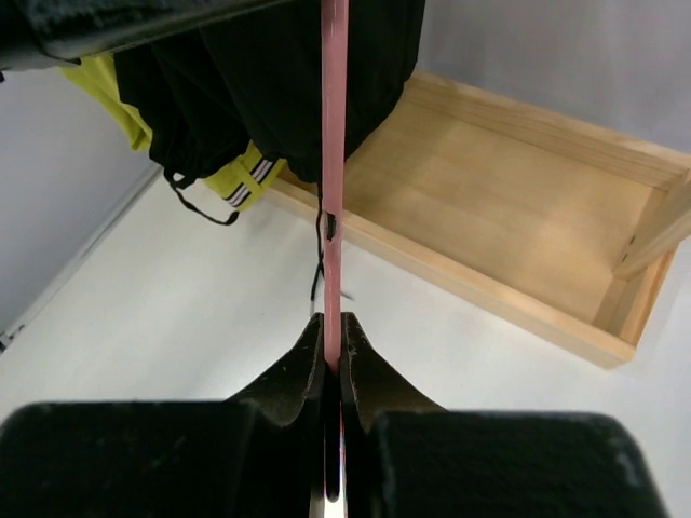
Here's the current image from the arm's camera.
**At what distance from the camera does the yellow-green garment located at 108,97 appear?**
14.4 in.

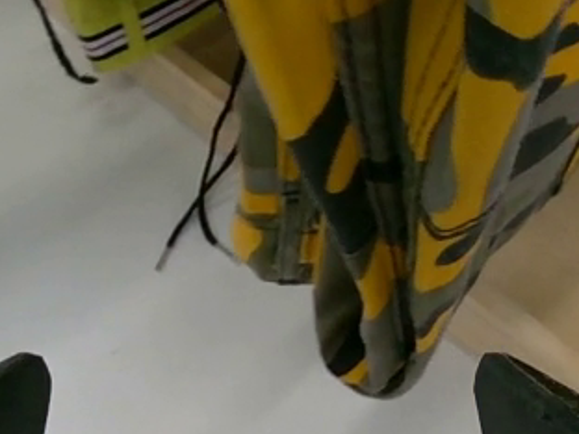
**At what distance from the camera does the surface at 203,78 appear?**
20.5 in.

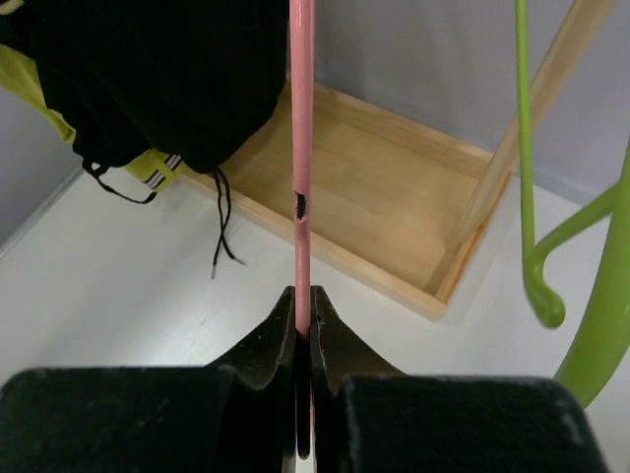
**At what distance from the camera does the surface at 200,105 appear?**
14.3 in.

